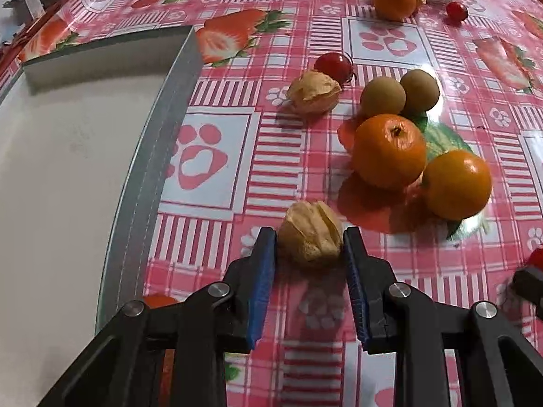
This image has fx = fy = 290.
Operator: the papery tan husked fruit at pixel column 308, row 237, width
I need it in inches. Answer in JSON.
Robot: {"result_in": 1.0}
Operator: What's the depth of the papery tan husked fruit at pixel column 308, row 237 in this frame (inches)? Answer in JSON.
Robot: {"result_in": 4.1}
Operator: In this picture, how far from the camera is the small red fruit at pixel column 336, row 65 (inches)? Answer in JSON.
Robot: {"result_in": 6.6}
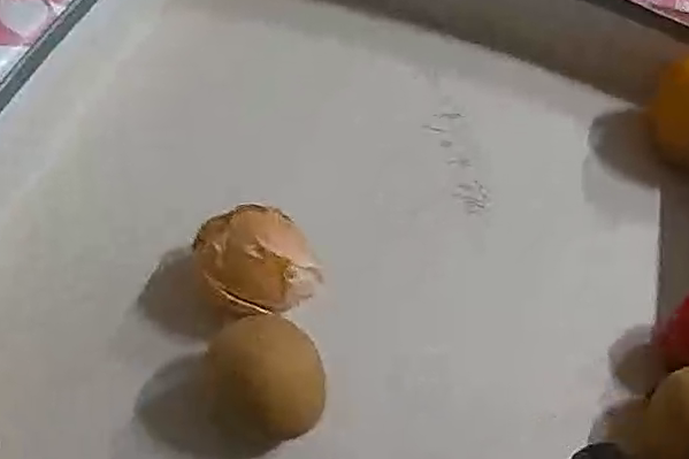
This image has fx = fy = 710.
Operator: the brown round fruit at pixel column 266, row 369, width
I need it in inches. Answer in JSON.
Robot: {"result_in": 1.1}
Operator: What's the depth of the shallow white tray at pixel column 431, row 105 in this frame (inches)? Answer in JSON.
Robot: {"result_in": 8.6}
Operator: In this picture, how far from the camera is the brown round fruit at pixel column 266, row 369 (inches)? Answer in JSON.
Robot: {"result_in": 5.6}
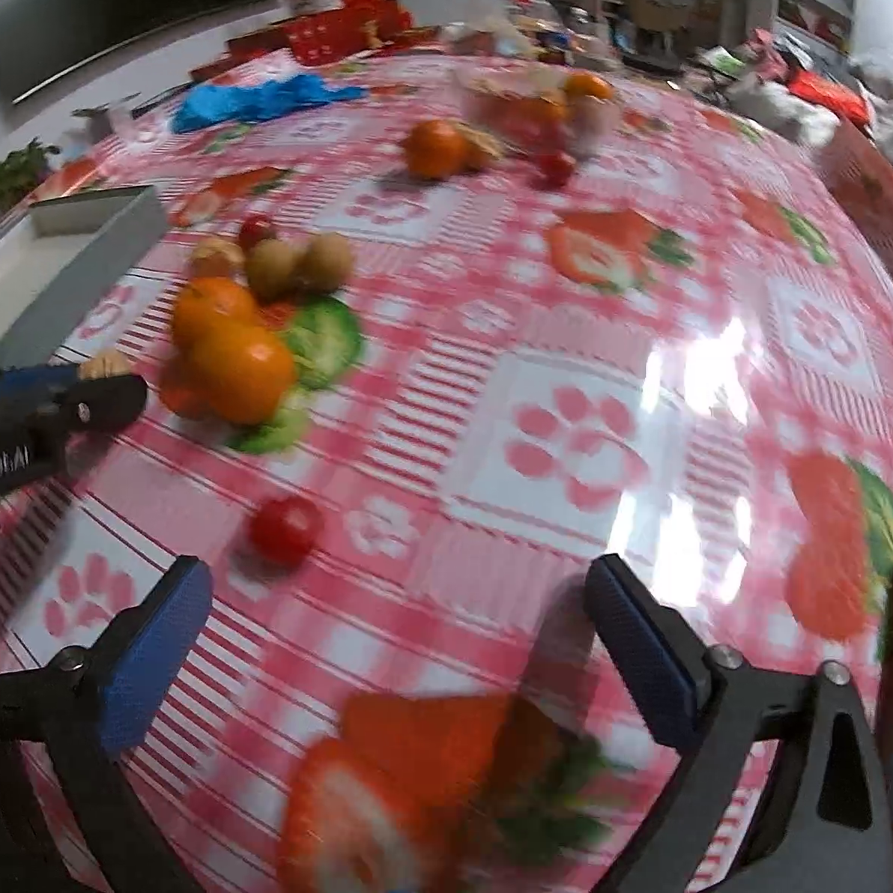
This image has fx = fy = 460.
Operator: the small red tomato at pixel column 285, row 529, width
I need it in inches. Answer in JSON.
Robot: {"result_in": 0.7}
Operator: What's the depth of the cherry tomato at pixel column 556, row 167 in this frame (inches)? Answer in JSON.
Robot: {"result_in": 8.9}
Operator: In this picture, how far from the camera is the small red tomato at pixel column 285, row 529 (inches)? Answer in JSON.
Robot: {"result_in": 4.6}
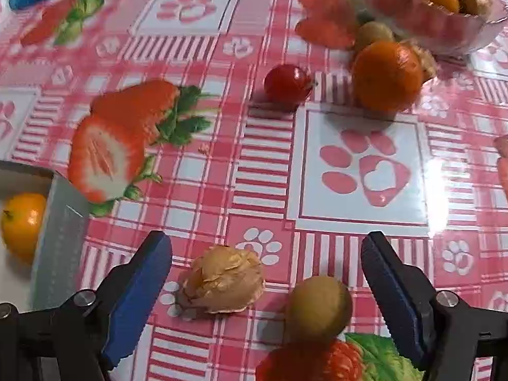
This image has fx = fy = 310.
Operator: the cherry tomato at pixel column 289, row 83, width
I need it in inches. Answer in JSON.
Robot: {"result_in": 1.0}
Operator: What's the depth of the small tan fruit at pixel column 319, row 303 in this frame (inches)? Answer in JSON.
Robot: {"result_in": 4.0}
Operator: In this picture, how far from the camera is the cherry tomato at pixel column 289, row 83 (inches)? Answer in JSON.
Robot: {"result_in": 6.2}
